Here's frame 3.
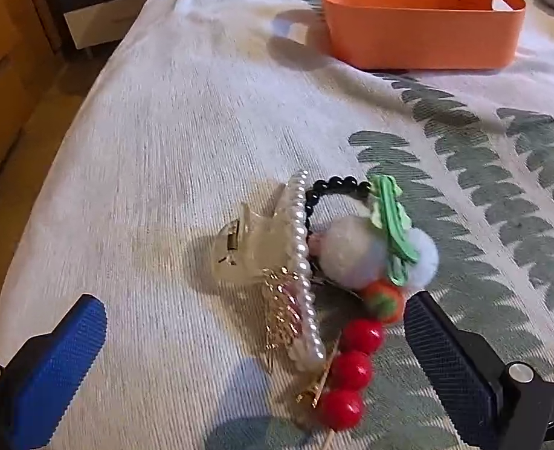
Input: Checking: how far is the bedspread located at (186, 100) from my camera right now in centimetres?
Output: 28.2 centimetres
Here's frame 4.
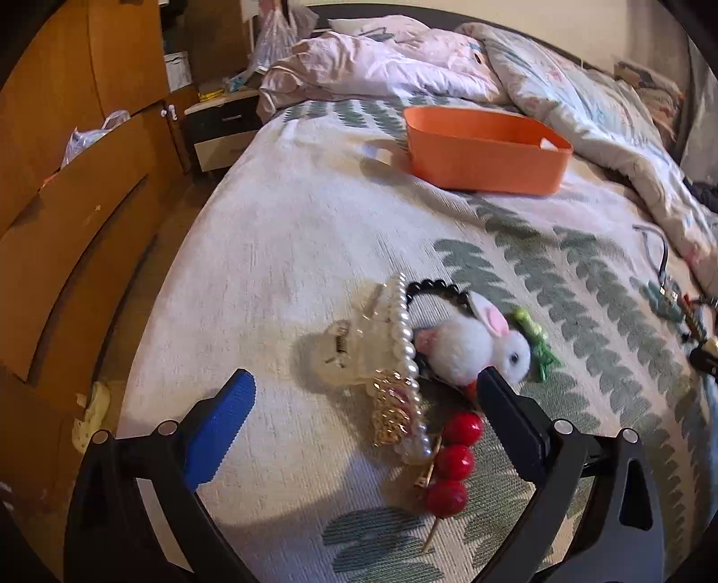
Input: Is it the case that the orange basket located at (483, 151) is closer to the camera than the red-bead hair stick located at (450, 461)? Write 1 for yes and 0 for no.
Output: 0
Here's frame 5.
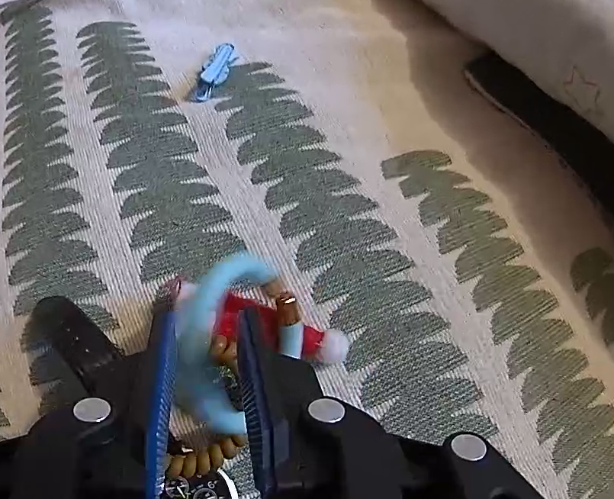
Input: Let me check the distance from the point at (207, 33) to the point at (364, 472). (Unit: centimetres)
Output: 29.9 centimetres
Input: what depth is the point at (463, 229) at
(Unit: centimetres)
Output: 22.2 centimetres
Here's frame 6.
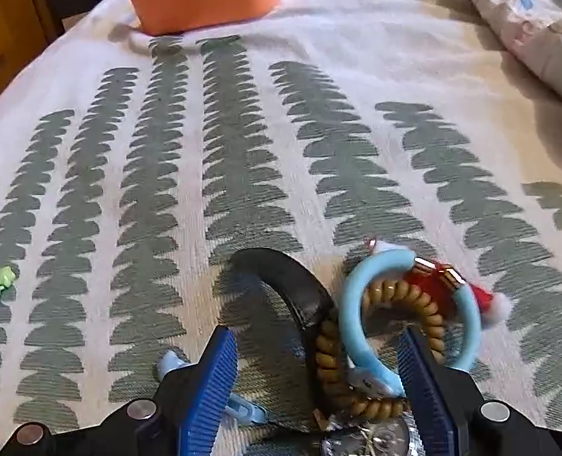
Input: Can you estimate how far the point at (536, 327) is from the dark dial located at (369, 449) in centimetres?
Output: 9.4 centimetres
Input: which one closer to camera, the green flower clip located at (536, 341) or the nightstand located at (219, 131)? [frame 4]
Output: the green flower clip
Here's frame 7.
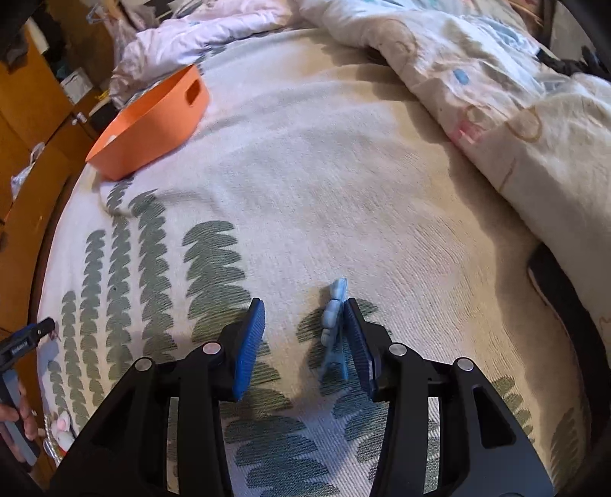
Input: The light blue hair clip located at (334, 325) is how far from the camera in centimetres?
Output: 11.5 centimetres
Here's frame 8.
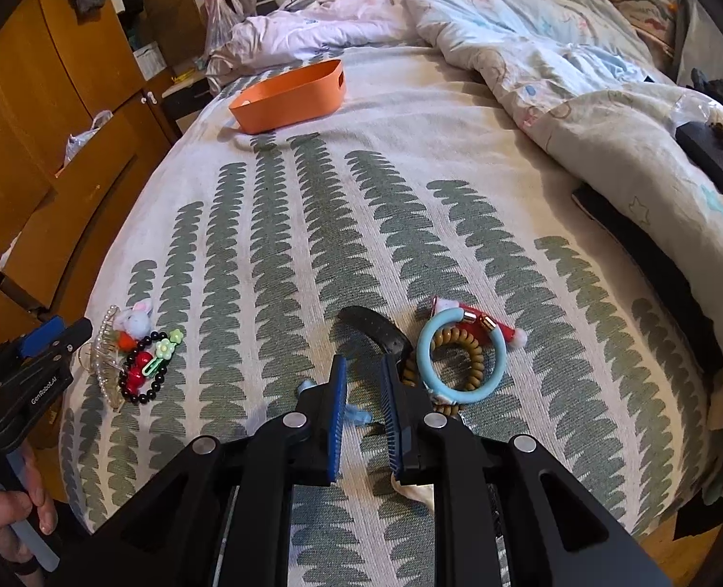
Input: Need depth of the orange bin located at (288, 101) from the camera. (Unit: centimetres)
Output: 37.9 centimetres
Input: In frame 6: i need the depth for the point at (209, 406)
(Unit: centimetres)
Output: 8.8 centimetres
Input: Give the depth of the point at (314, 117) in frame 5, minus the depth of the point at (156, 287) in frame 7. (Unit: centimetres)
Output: 8.7 centimetres
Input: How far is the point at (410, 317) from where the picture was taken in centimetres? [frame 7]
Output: 11.8 centimetres
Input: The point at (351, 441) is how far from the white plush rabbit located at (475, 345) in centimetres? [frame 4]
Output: 7.3 centimetres
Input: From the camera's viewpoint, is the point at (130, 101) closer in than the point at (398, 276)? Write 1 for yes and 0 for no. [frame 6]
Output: 0
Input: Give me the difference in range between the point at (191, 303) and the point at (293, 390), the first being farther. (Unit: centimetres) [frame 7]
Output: 3.7 centimetres
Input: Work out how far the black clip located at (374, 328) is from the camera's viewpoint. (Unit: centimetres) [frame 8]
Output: 18.0 centimetres
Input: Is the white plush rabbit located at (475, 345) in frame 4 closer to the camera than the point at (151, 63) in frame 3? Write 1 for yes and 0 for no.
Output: 1
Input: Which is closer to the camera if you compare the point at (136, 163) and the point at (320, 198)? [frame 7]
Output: the point at (320, 198)
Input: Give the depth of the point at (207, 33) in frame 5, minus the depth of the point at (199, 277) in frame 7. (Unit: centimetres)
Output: 14.2 centimetres
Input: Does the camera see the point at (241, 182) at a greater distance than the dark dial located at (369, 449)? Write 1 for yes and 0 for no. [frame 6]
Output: 1
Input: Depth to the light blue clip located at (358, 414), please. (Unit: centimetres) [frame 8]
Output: 18.1 centimetres
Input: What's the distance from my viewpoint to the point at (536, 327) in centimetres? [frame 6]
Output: 15.1 centimetres
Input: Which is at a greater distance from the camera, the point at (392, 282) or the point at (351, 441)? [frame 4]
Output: the point at (392, 282)
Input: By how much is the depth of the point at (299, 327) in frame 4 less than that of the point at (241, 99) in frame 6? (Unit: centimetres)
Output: 14.9 centimetres
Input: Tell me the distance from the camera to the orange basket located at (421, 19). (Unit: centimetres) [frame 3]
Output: 25.0 centimetres
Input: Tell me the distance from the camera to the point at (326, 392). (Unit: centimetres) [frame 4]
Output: 13.2 centimetres
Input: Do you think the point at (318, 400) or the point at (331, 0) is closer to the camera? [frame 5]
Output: the point at (318, 400)
